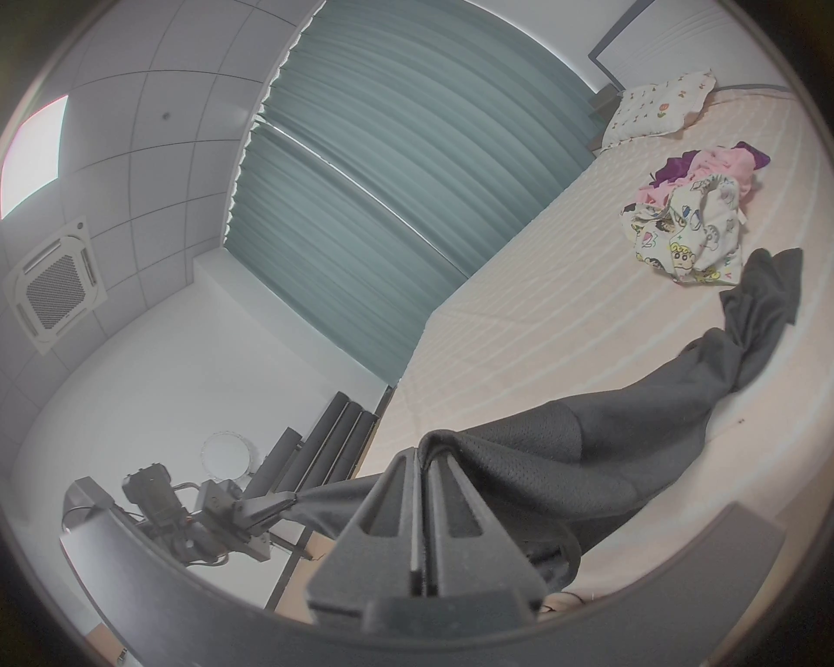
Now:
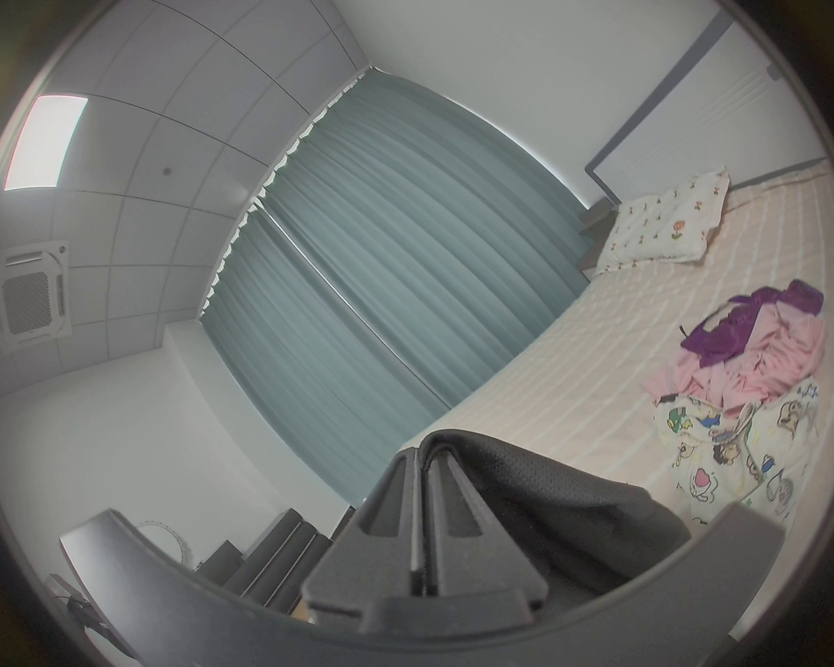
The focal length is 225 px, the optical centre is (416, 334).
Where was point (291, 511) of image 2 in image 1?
[339, 394]
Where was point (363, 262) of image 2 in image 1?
[378, 152]
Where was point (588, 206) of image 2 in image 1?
[596, 91]
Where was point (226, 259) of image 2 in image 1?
[238, 181]
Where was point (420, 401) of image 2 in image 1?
[444, 275]
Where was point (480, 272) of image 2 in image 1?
[492, 151]
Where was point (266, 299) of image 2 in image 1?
[288, 206]
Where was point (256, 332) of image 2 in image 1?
[283, 240]
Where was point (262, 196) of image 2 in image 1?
[262, 111]
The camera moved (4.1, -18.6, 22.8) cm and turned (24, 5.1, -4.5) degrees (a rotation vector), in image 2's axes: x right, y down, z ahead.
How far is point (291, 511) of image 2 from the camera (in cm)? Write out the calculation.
In image 1: (339, 394)
Lens distortion: too large to triangulate
Estimated depth ≈ 159.7 cm
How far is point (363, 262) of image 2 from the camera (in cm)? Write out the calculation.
In image 1: (378, 152)
Lens distortion: too large to triangulate
Estimated depth ≈ 158.3 cm
